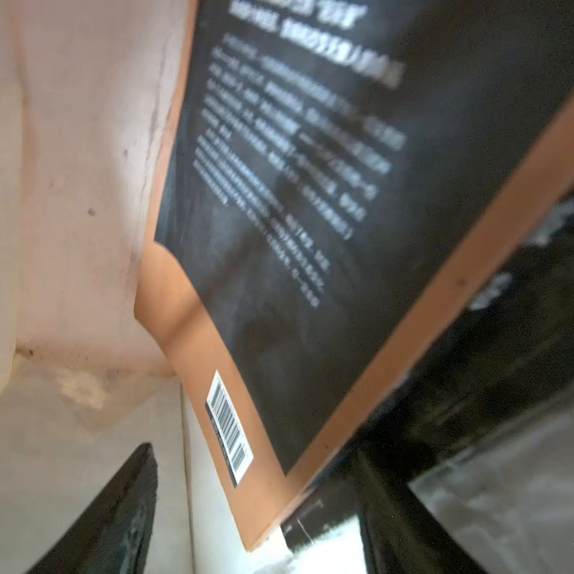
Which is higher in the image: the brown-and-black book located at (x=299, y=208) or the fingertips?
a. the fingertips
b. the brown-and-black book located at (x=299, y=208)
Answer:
b
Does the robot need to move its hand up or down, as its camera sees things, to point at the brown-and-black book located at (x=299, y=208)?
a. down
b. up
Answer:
b
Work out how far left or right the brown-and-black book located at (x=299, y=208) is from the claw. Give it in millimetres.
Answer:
13 mm right
